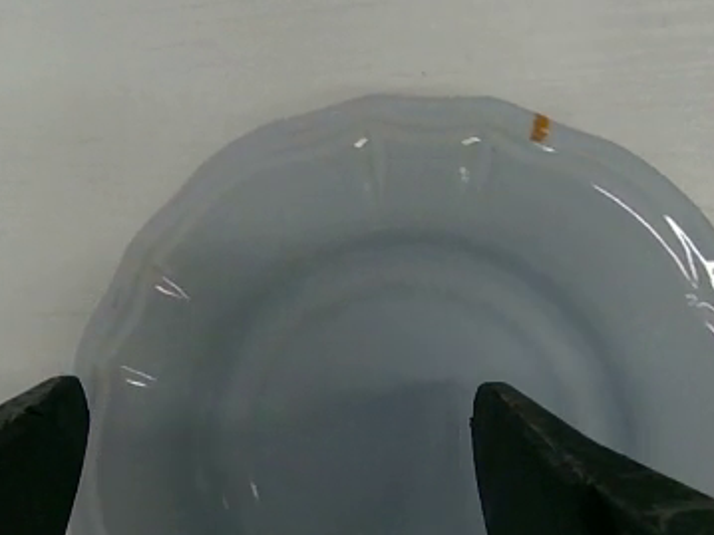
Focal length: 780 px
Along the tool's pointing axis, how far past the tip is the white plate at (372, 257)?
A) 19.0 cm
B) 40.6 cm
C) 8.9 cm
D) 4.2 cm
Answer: D) 4.2 cm
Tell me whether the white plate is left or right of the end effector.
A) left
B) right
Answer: B) right
